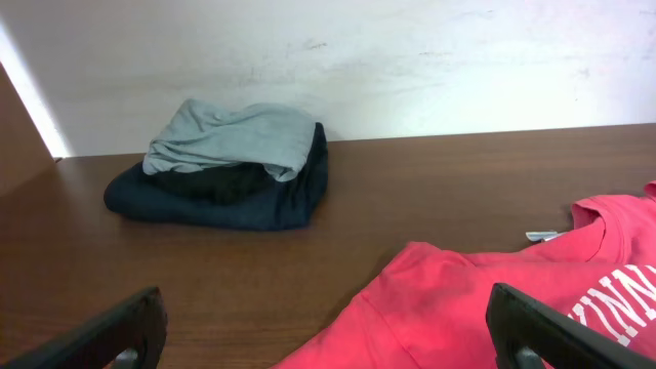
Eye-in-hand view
* **the T-shirt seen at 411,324 left or right of hand:** right
* **the dark blue garment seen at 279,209 along-axis offset from the jaw tips (cm):** 27.4
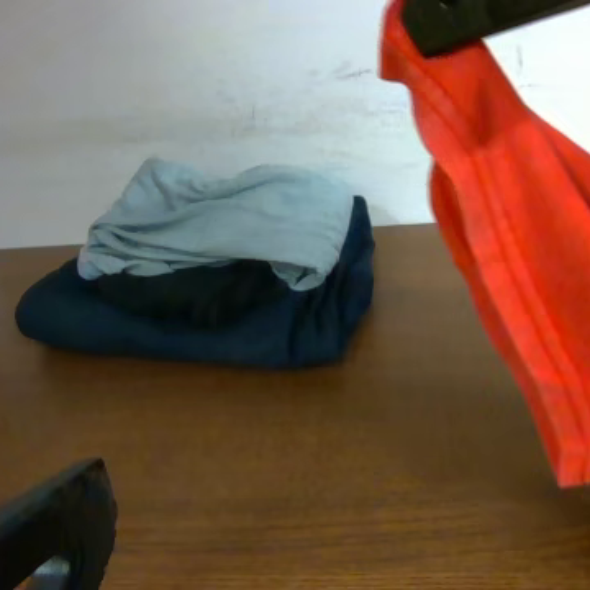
* **the dark blue garment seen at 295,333 left or right of hand:** left
* **the dark blue garment along-axis offset from the jaw tips (cm):** 27.6
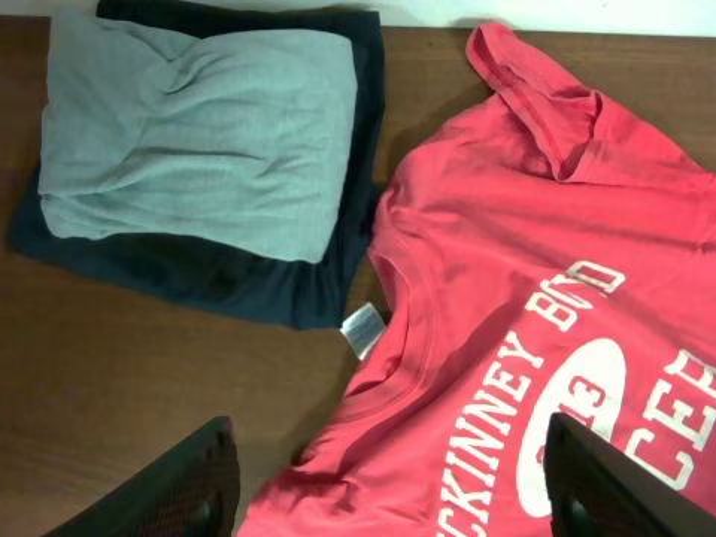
* **the T-shirt seen at 627,293 left or right of hand:** right
* **the dark blue garment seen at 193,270 along-axis offset from the jaw tips (cm):** 25.3
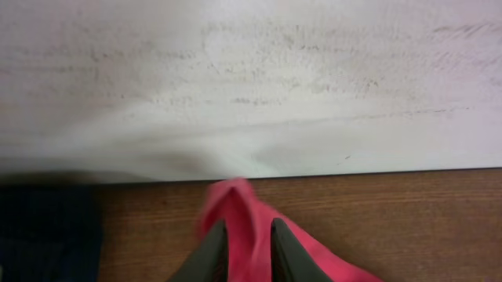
* **the dark blue garment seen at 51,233 left or right of hand:** left
* **the dark blue garment along-axis offset from the jaw tips (cm):** 4.0
